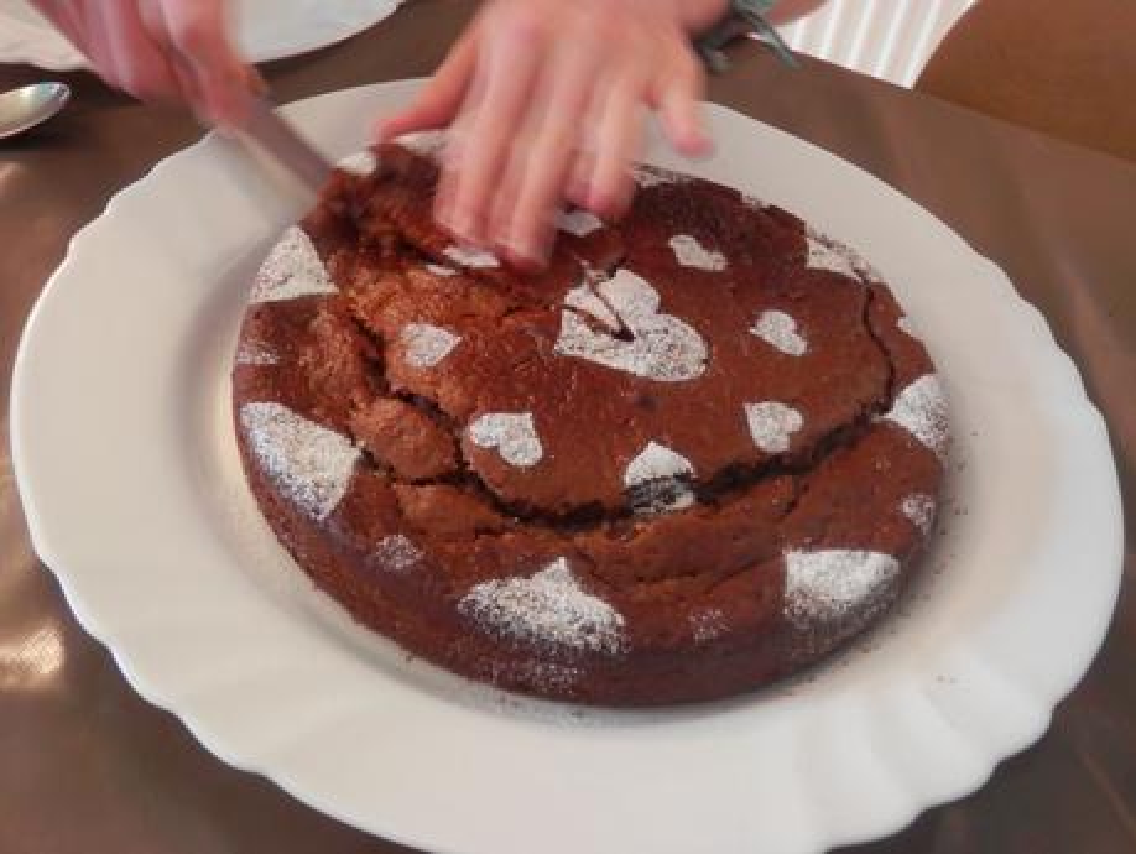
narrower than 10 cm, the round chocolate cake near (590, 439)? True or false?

False.

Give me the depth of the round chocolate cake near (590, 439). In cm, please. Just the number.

60.4

